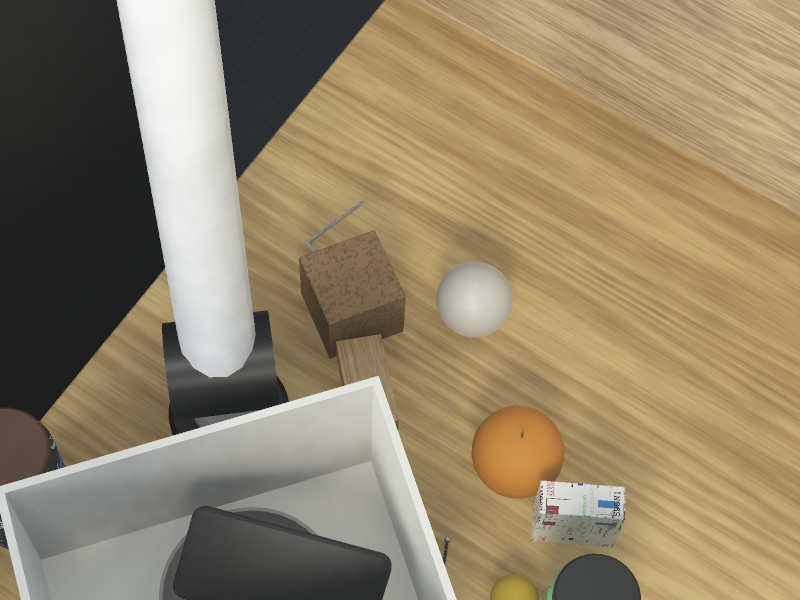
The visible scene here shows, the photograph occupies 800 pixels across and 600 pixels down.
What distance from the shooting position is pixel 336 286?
147.5 cm

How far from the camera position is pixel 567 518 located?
4.587 ft

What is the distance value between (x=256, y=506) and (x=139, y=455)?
18.2 centimetres

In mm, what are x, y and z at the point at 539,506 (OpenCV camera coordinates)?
(112, 166, 1396)

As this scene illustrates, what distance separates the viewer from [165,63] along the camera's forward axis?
3.530 ft

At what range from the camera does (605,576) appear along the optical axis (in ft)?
4.250

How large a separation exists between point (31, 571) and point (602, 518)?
45.0cm

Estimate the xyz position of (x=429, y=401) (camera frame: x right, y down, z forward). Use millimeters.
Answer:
(26, 88, 1511)

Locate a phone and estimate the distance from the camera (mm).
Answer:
(272, 562), 1354 mm

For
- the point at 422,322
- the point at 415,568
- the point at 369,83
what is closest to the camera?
the point at 415,568

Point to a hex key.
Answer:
(331, 225)

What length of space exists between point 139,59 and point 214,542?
1.420 ft

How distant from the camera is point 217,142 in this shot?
1.150m

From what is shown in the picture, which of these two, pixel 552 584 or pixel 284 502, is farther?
pixel 284 502

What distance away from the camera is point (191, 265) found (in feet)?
4.048

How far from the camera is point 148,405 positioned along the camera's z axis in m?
1.503

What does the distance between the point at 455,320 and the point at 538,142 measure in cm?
22.7

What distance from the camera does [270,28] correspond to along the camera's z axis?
254.3 cm
